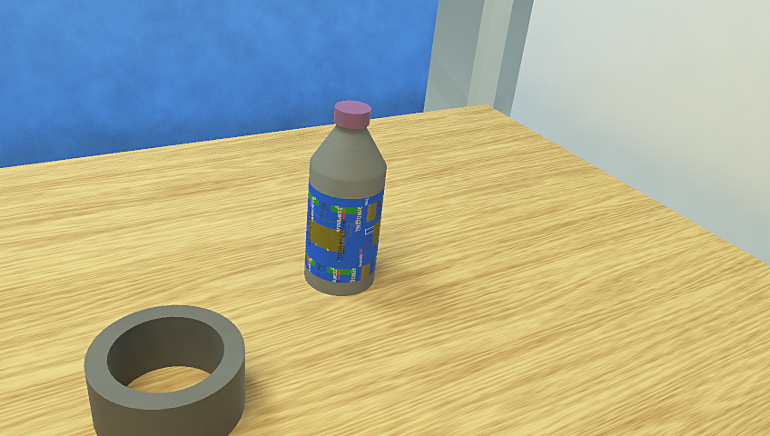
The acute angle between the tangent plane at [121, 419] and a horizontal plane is 90 degrees.
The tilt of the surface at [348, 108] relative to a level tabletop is 1 degree.
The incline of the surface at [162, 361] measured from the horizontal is 90 degrees.
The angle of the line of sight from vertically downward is 60 degrees.
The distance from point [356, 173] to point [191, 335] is 18 cm.
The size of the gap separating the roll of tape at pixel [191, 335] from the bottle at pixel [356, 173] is 12 cm.
